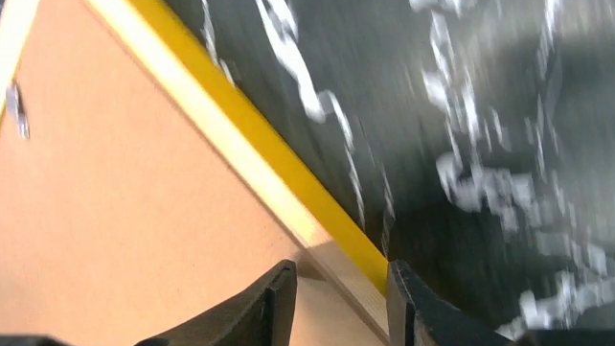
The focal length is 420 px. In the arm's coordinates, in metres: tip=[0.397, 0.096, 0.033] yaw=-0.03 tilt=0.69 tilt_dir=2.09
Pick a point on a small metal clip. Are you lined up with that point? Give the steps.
Small metal clip: pixel (13, 92)
Going straight down, the gripper lands at: (345, 263)
Offset right in the picture ≈ -0.177 m
Offset up in the picture ≈ 0.062 m
Picture right, in the arm's axes = (cos(yaw), sin(yaw)) = (cos(-0.03), sin(-0.03)) = (1.000, -0.030)
Picture up, in the arm's axes = (-sin(yaw), cos(yaw)) = (0.030, 1.000)
Move = offset right × picture right + offset up × picture up = -0.177 × (1.000, -0.030) + 0.062 × (0.030, 1.000) = (-0.175, 0.067) m
Target = tip + move = (0.397, 0.096) + (-0.175, 0.067) = (0.222, 0.163) m
Distance to move = √((-0.175)² + 0.067²) = 0.187 m
Lined up (within 0.02 m)? 0.187 ≥ 0.02, so no
